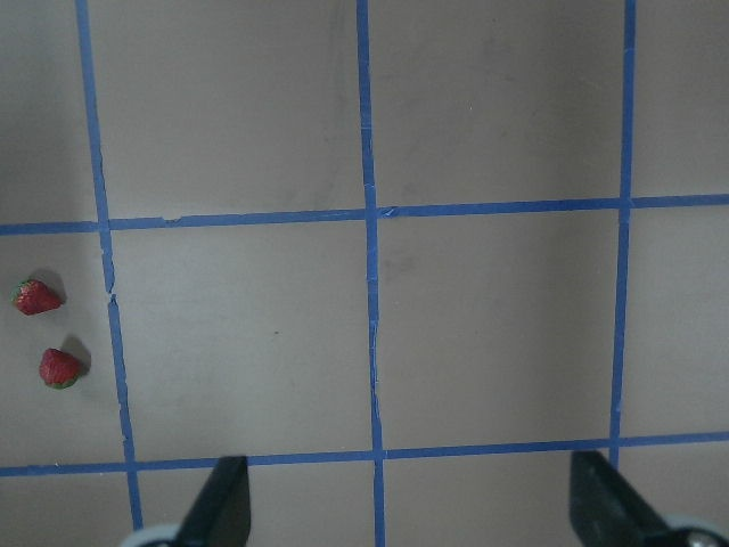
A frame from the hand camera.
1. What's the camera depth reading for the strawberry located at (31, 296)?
Approximately 46.8 centimetres.
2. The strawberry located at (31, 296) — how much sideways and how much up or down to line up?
You'd go 31.2 centimetres left and 0.6 centimetres up.
